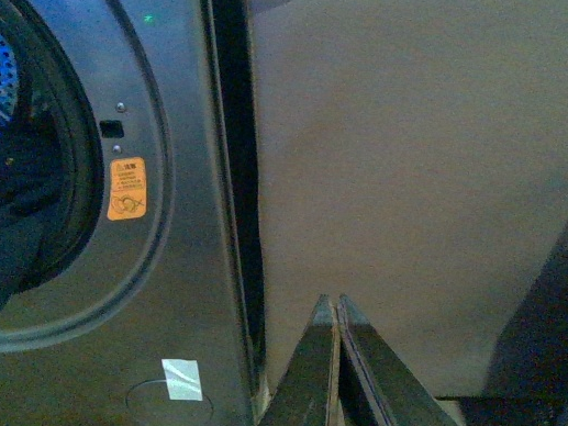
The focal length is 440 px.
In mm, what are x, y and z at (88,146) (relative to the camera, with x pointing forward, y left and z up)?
(387, 173, 59)

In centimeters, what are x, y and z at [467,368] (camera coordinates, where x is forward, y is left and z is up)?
(55.8, -23.5, -19.9)

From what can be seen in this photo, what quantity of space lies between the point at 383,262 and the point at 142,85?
0.968 ft

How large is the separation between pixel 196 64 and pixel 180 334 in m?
0.304

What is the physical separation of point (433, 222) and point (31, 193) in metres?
0.401

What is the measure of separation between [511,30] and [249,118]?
233 mm

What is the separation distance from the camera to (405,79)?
1.176ft

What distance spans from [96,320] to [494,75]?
18.59 inches

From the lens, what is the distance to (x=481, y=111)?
37.1cm

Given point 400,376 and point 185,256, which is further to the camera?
point 185,256

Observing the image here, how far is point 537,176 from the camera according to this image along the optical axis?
40.3cm

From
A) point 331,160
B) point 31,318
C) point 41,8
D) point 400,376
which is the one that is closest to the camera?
point 400,376

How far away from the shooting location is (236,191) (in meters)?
0.431

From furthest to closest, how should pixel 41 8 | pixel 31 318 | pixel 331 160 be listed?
pixel 31 318, pixel 331 160, pixel 41 8

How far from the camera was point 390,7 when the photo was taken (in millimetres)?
330

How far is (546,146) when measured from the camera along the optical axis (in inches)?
15.19

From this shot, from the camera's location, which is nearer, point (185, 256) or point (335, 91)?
point (335, 91)

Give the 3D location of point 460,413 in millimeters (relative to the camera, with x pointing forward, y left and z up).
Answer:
(603, -245, -278)

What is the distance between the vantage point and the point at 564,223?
1.410ft

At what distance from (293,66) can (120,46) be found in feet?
0.451

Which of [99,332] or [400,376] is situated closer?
[400,376]

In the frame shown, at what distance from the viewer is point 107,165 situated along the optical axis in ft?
1.297

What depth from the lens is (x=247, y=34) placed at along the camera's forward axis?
356 mm
